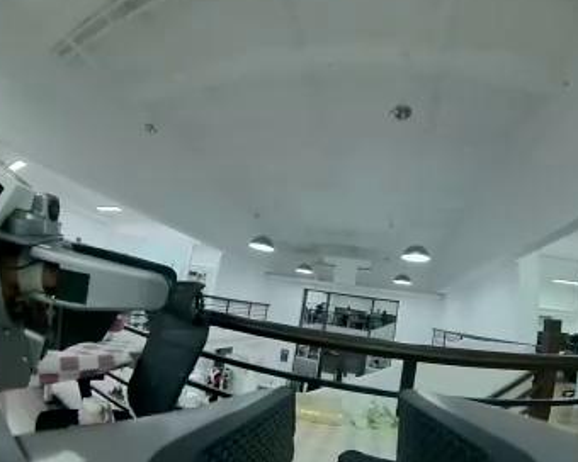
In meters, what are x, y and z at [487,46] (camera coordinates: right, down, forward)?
(1.695, -1.830, 1.706)

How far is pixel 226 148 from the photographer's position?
13.179 ft

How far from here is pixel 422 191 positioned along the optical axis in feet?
12.598

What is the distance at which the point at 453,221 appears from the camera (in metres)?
4.309

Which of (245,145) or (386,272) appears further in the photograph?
(386,272)

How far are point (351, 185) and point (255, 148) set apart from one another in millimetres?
1618

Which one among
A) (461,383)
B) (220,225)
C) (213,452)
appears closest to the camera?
(213,452)

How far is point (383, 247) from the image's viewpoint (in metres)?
5.797

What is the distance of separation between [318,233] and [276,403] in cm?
589.3

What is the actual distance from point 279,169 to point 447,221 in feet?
10.782

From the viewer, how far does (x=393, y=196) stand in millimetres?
4150

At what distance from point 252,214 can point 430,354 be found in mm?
5094

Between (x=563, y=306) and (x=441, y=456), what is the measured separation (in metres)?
4.855

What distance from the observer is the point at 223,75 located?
2890 mm

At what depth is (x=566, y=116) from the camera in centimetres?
147.5

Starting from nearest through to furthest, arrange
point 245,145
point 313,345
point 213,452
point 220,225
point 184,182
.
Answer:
point 213,452
point 313,345
point 245,145
point 184,182
point 220,225

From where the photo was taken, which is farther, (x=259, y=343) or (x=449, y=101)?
(x=259, y=343)

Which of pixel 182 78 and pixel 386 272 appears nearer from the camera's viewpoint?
pixel 182 78

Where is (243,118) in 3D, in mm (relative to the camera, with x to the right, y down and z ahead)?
(-632, -1500, 3427)

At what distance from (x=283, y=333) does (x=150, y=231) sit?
655.9 centimetres

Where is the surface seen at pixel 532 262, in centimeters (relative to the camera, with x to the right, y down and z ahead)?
(348.7, 35.8, 263.6)

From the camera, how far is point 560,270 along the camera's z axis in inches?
100.71

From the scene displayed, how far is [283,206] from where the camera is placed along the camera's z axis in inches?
204.94
